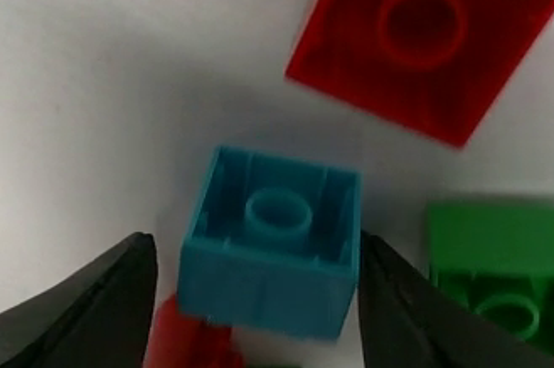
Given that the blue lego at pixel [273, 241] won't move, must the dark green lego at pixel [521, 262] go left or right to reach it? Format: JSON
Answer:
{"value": "left"}
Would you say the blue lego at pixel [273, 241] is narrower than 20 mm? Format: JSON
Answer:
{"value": false}
